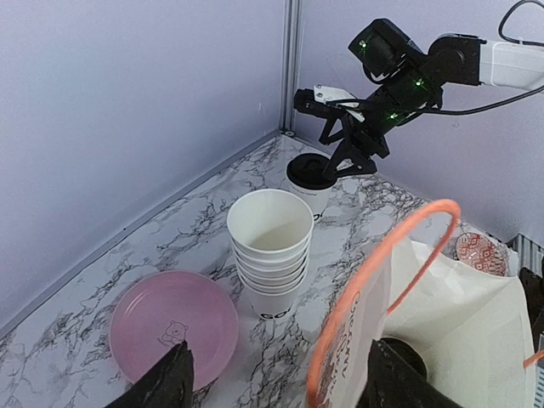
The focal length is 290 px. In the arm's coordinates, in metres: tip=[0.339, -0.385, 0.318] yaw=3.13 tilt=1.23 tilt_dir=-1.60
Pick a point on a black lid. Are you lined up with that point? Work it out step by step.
Black lid: pixel (304, 169)
Going straight down, the gripper lands: below the picture
Offset right in the picture ≈ 0.053 m
Offset up in the picture ≈ 0.361 m
Picture right, in the arm's axes = (cos(yaw), sin(yaw)) = (cos(3.13), sin(3.13)) = (-1.000, 0.012)
Picture up, in the arm's axes = (-sin(yaw), cos(yaw)) = (-0.012, -1.000)
Move = offset right × picture right + offset up × picture up = 0.053 × (-1.000, 0.012) + 0.361 × (-0.012, -1.000) = (-0.057, -0.360) m
New position = tip + move = (0.339, -0.385) + (-0.057, -0.360) = (0.282, -0.745) m
Length of the move = √((-0.057)² + (-0.360)²) = 0.364 m
Lined up (within 0.02 m)? 0.364 ≥ 0.02, so no
